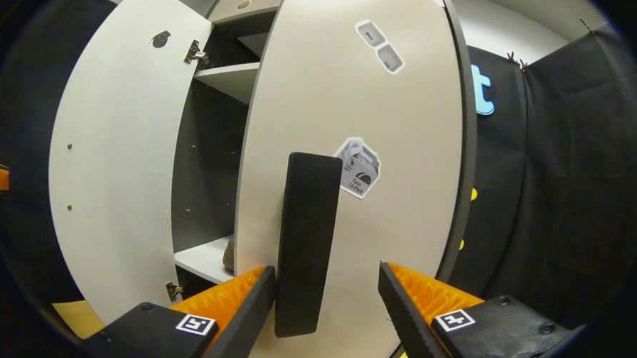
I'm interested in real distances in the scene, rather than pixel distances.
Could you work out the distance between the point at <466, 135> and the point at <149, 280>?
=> approximately 0.62 metres
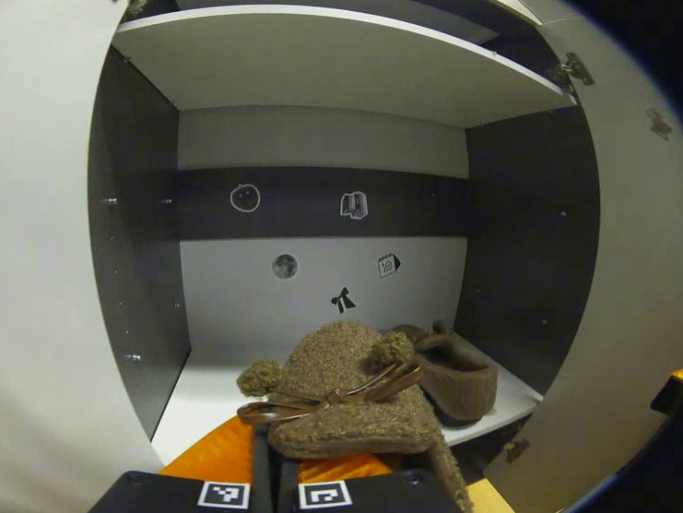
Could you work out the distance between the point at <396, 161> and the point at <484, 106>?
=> approximately 0.19 metres
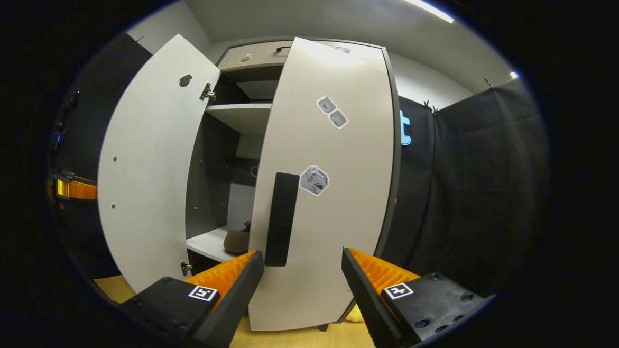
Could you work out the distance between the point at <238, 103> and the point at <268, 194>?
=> approximately 0.49 metres
